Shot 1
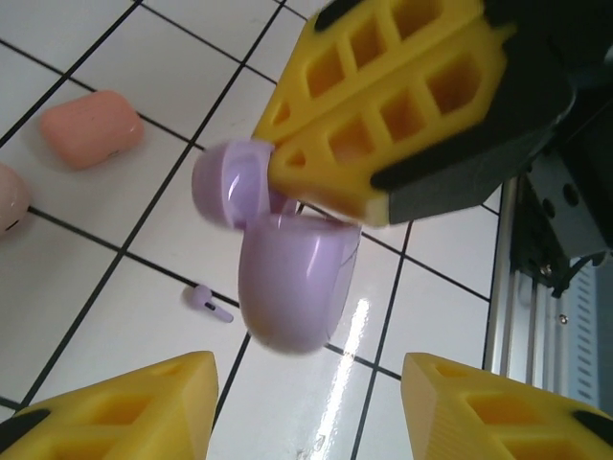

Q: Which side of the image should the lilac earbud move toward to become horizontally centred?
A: right
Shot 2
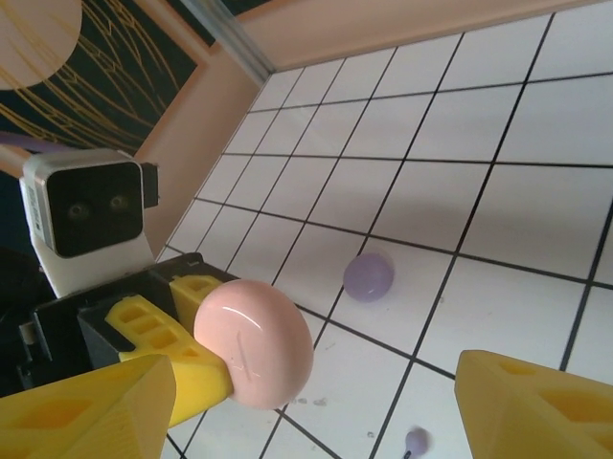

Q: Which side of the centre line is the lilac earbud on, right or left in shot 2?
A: right
